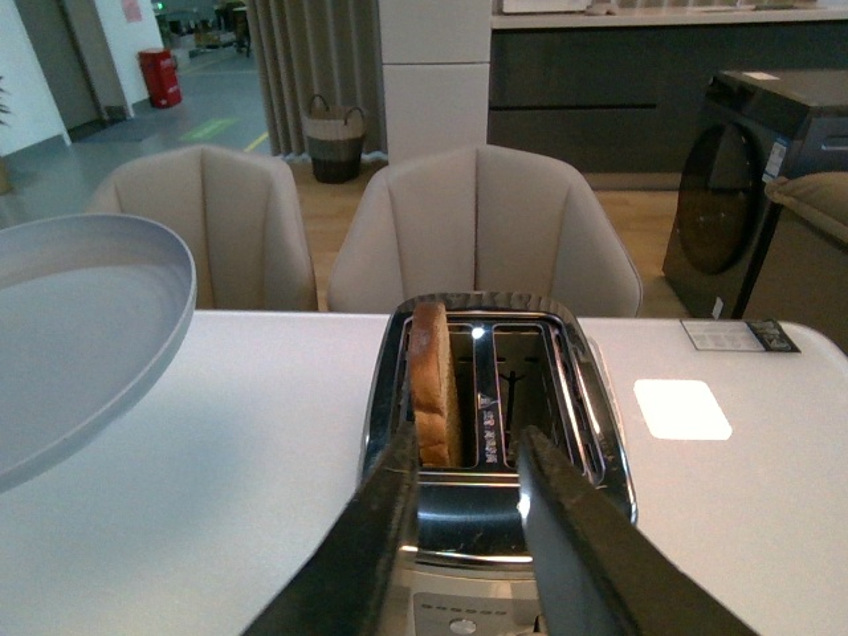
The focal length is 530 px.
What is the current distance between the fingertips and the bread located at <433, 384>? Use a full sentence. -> The gap between the jaw tips and the bread located at <433, 384> is about 8.3 in.
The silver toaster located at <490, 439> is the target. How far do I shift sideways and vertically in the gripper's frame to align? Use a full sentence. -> To line the gripper up with the silver toaster located at <490, 439> in its own frame, it should move 1.2 in to the right and 5.8 in down.
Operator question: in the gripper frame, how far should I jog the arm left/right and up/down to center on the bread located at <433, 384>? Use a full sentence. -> The in-plane displacement from the gripper axis to the bread located at <433, 384> amounts to 0.1 in to the left and 4.6 in down.
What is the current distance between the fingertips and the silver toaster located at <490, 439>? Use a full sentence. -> The gap between the jaw tips and the silver toaster located at <490, 439> is about 8.7 in.
